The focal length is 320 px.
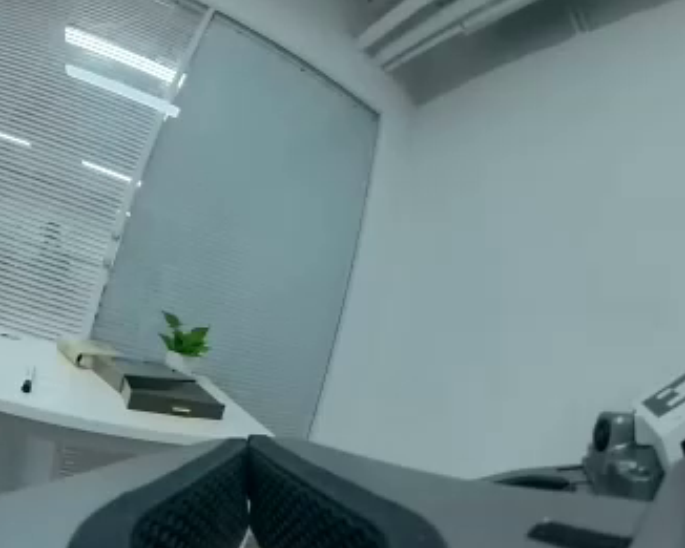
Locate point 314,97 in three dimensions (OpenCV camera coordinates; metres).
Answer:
(-0.111, -0.925, 1.567)

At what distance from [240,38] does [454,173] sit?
1272 mm

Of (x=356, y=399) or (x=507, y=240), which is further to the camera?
(x=356, y=399)

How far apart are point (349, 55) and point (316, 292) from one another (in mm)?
1443

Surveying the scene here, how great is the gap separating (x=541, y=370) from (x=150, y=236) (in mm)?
1501

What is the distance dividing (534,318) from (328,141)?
122.7cm

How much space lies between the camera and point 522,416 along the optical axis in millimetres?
1061

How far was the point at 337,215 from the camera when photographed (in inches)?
63.37

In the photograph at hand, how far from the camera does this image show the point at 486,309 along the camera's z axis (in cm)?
132.4

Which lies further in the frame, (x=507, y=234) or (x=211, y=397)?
(x=507, y=234)

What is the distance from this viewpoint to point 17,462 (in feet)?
1.95

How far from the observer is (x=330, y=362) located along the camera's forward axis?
1530mm

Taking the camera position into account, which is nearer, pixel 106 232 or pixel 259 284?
pixel 106 232

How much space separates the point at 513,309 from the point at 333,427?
0.99m

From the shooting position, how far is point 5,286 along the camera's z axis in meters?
0.65

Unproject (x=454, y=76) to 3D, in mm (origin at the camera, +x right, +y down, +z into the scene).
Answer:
(787, -1276, 1962)

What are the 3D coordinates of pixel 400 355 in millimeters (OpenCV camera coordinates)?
(276, 375, 1482)

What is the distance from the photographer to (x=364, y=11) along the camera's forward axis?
191.7cm

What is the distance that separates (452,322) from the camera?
1.39 metres

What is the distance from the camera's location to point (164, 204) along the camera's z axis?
1054 millimetres

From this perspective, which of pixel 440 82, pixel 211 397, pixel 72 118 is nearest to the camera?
pixel 211 397

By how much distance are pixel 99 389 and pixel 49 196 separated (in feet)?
2.42

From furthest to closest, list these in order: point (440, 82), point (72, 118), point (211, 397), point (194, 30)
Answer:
point (440, 82), point (194, 30), point (72, 118), point (211, 397)
